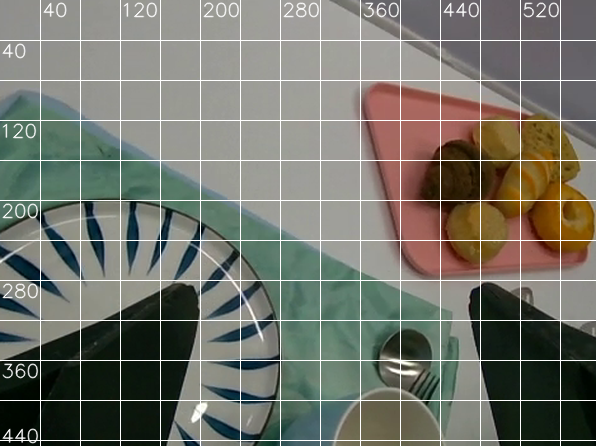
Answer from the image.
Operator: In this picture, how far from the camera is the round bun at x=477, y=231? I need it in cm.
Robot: 48.5 cm
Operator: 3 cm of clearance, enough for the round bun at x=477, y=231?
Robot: no
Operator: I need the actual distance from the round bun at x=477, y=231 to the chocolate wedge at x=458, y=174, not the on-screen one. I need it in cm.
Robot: 6.1 cm
